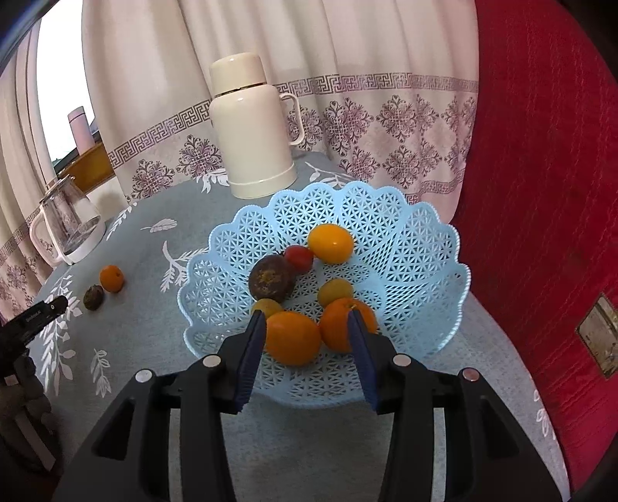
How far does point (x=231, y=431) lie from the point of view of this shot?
Approximately 12.3 cm.

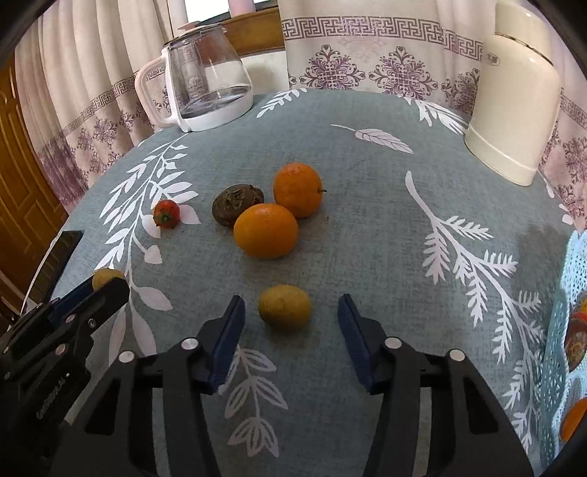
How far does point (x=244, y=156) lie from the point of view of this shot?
Approximately 23.9 cm.

